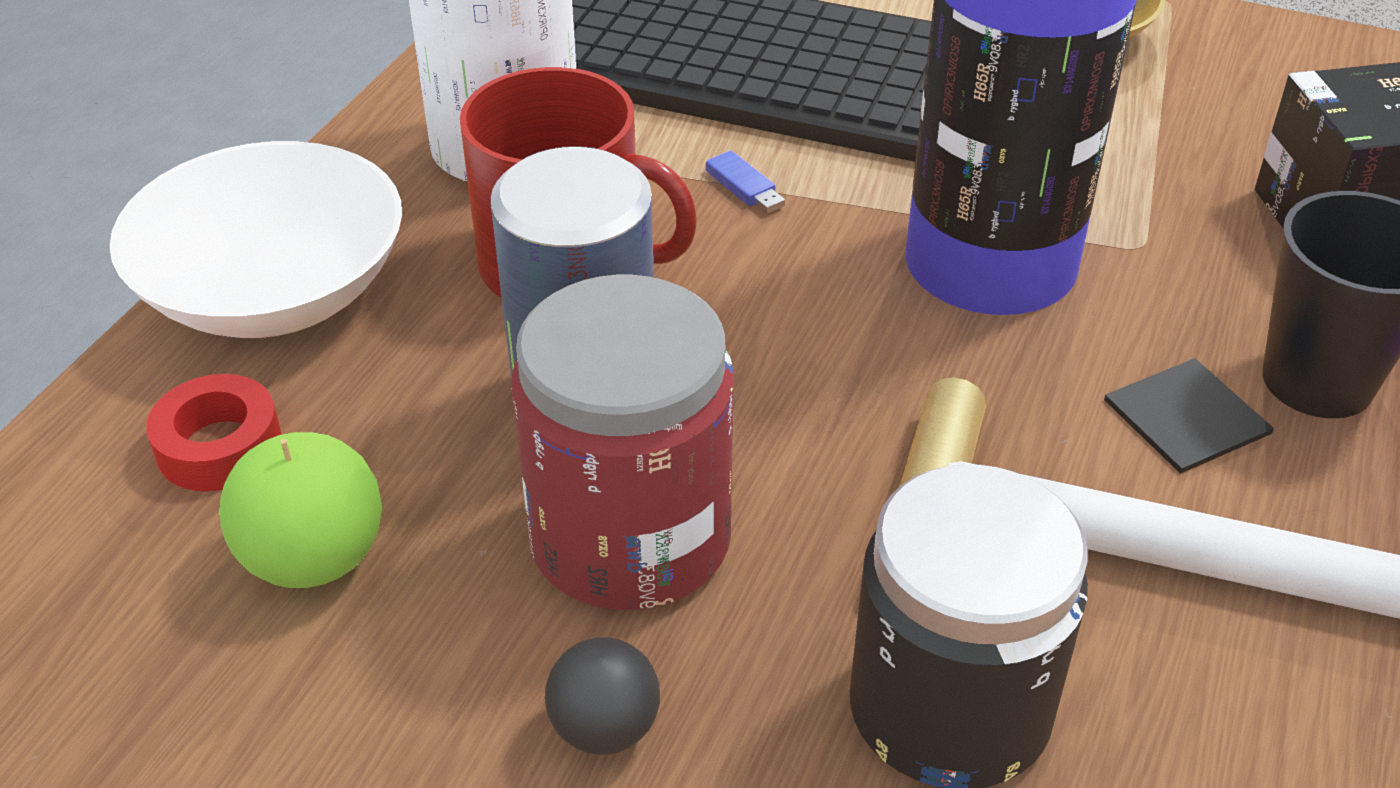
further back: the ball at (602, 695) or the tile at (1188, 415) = The tile.
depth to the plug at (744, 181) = 837 mm.
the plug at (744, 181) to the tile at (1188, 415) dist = 265 mm.
